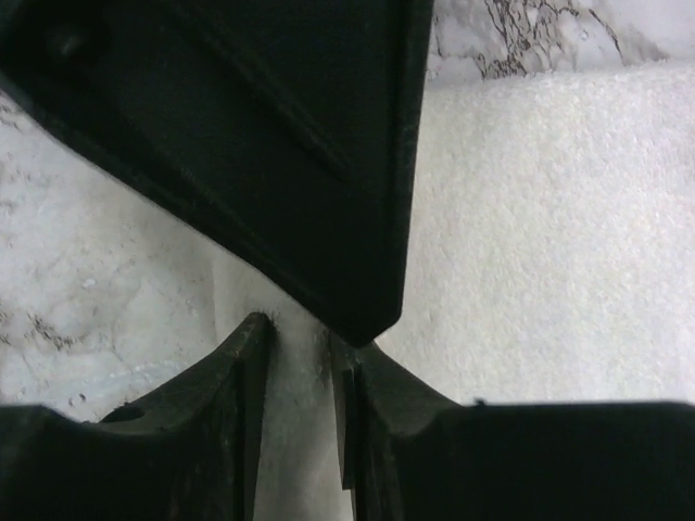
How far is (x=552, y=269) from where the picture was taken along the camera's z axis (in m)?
0.17

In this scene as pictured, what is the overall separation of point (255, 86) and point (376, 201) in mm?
28

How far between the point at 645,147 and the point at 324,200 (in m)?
0.15

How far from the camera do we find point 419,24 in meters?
0.07

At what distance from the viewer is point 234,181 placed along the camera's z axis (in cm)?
7.7

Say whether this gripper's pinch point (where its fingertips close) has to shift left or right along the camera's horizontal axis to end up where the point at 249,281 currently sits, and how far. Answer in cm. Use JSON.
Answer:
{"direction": "left", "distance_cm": 1.9}

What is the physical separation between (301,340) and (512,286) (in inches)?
2.99

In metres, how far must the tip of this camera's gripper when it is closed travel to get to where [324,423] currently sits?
0.04

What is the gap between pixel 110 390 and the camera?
15.9cm

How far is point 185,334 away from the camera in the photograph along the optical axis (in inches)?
6.45

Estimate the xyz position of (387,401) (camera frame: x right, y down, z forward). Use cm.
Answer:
(0.6, 2.3, 7.8)

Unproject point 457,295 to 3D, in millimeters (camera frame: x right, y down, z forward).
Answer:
(38, 12, 165)

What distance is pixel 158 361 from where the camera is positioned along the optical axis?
6.38 inches

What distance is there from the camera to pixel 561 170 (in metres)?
0.17

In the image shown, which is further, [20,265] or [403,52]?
[20,265]

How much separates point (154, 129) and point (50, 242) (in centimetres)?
11.6

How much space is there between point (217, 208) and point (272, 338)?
0.09 meters

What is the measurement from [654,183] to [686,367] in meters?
0.07

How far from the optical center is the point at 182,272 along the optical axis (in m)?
0.17

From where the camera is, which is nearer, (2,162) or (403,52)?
(403,52)

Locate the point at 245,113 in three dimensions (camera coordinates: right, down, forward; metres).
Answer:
(-0.016, -0.023, 0.072)

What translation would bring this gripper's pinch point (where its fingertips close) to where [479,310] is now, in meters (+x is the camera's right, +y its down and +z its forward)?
(0.060, -0.002, 0.017)

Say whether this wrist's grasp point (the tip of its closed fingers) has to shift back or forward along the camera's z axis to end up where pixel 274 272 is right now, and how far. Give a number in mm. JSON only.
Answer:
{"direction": "back", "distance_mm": 61}

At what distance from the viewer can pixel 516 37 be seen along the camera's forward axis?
0.19 metres

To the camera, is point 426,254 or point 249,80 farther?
point 426,254
